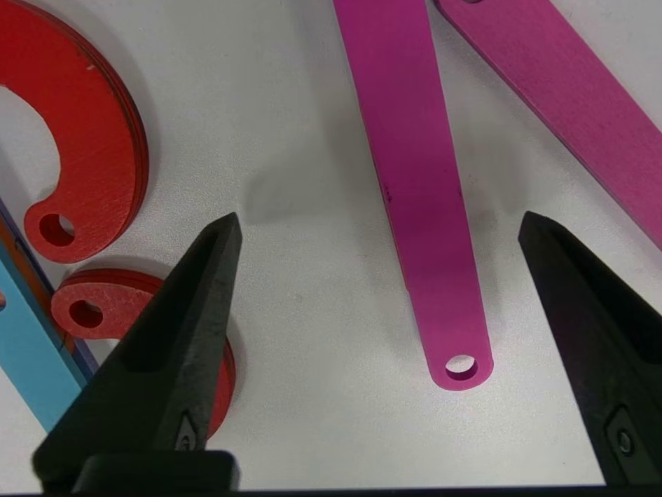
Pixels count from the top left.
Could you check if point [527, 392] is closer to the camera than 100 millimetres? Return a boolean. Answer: False
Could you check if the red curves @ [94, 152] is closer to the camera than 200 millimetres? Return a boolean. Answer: True
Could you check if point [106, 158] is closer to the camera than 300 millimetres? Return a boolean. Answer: True
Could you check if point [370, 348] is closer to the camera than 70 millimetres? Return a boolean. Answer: False
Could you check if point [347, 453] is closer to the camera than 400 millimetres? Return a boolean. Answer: True
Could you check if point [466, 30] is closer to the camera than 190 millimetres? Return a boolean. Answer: True
